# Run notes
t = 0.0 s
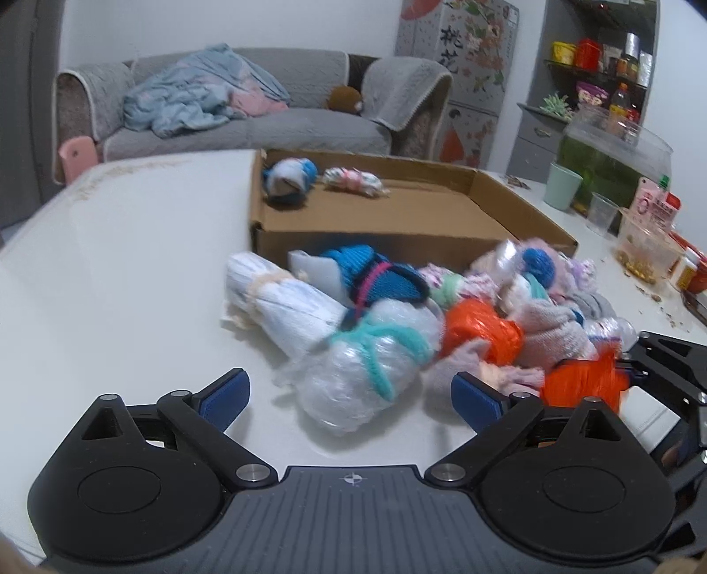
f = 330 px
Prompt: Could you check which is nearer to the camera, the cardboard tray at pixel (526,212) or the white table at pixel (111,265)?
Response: The white table

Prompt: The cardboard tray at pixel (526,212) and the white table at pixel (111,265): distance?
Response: Around 0.427 metres

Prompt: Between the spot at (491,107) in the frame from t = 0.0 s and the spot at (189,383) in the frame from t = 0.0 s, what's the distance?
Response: Around 1.779 metres

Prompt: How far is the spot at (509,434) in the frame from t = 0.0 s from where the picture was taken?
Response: Around 0.071 metres

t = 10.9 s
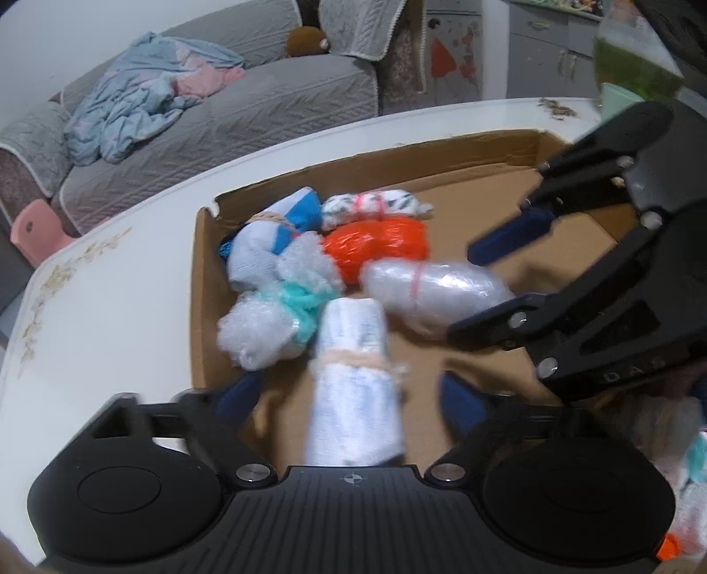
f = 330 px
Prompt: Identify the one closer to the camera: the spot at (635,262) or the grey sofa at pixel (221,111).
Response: The spot at (635,262)

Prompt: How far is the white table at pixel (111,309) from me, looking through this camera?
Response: Around 0.234 metres

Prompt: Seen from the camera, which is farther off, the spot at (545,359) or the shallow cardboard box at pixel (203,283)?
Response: The shallow cardboard box at pixel (203,283)

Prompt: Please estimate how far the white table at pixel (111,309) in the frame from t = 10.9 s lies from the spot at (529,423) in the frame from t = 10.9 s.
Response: Around 0.306 metres

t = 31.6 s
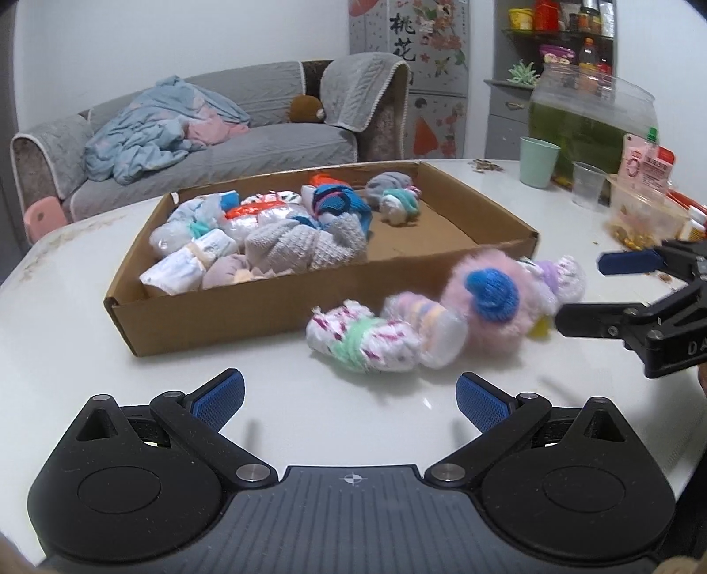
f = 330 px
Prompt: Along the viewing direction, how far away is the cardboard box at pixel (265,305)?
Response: Around 0.190 metres

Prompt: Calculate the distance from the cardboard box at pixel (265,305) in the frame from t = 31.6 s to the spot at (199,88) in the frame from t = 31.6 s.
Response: Around 1.562 metres

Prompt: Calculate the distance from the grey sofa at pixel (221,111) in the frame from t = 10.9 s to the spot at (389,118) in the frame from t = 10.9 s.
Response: Around 0.698 metres

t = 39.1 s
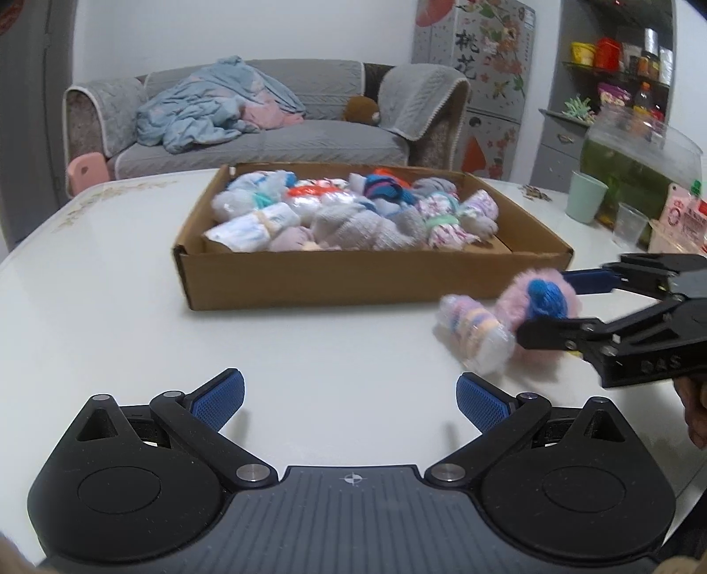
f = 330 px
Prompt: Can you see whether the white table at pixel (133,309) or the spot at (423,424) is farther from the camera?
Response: The white table at pixel (133,309)

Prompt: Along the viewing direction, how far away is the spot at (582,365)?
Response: Around 0.194 metres

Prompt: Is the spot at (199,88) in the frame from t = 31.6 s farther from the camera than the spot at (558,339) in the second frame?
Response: Yes

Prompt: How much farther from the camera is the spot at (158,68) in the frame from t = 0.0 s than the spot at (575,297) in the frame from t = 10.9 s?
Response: 0.993 metres

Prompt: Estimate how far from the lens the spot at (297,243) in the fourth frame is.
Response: Around 0.224 metres

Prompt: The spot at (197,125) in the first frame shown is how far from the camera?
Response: Around 0.954 metres

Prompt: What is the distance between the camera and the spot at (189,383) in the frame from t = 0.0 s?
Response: Around 0.158 metres

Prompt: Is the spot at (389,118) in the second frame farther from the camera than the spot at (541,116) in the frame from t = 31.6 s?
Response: No

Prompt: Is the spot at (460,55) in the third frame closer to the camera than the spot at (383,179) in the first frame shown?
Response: No

